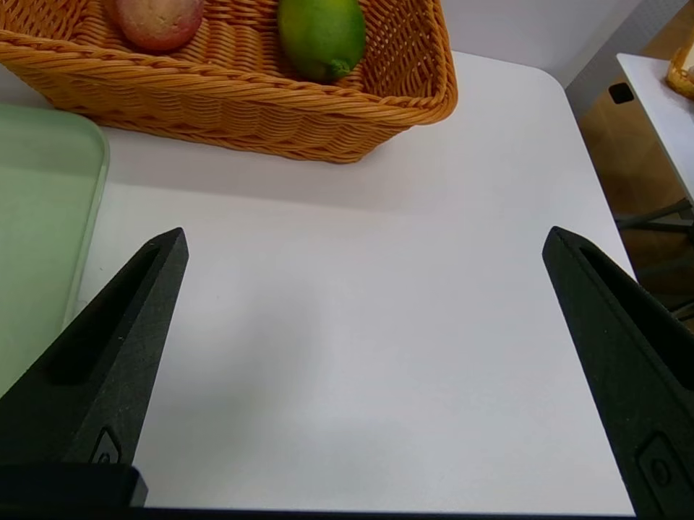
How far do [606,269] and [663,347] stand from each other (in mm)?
22

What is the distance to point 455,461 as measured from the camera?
27.2 centimetres

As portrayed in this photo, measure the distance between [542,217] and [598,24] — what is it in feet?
0.726

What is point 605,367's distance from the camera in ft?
0.334

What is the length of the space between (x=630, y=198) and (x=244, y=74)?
5.841 feet

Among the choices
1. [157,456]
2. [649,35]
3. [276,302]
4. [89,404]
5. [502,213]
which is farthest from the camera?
[649,35]

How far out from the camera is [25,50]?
0.229 meters

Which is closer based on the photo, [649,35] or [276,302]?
[276,302]

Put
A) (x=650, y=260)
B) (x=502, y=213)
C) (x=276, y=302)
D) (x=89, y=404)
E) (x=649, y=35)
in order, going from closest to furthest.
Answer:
(x=89, y=404), (x=276, y=302), (x=502, y=213), (x=649, y=35), (x=650, y=260)

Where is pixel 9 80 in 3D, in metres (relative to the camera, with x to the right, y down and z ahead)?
(-0.237, -0.127, 0.319)

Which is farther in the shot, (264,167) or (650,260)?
(650,260)

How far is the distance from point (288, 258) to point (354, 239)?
51 mm

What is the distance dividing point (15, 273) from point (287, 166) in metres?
0.189

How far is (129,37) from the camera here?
329mm

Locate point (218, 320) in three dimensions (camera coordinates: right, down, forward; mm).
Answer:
(-77, 36, 277)

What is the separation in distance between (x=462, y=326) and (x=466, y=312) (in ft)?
0.038

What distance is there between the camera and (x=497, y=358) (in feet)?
1.037

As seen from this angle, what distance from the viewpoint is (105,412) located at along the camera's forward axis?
77 mm

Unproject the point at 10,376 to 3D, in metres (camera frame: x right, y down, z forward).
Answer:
(-0.171, 0.059, 0.228)

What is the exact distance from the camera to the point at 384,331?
0.995ft

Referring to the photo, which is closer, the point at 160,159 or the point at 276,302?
the point at 276,302

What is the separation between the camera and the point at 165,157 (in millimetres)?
326

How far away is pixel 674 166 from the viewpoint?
926mm
